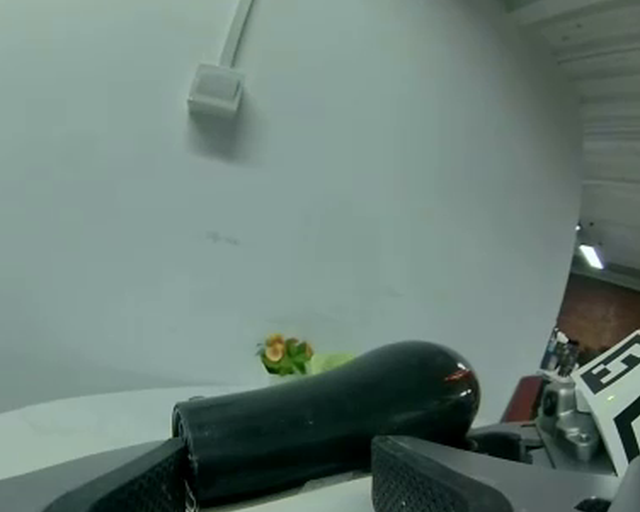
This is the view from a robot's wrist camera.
[request] The spot at (x=314, y=300) is it farther from camera than the spot at (x=256, y=123)?
[reply] Yes
[request] Seen from the camera, which is farther off, the spot at (x=200, y=204) or the spot at (x=487, y=252)?
[reply] The spot at (x=487, y=252)
[request] I want to know how far the spot at (x=256, y=123) is from the spot at (x=487, y=252). (Unit: inches)
[reply] ~31.9 inches
[request] Which is closer: the spot at (x=72, y=223), the spot at (x=382, y=290)?
[reply] The spot at (x=72, y=223)
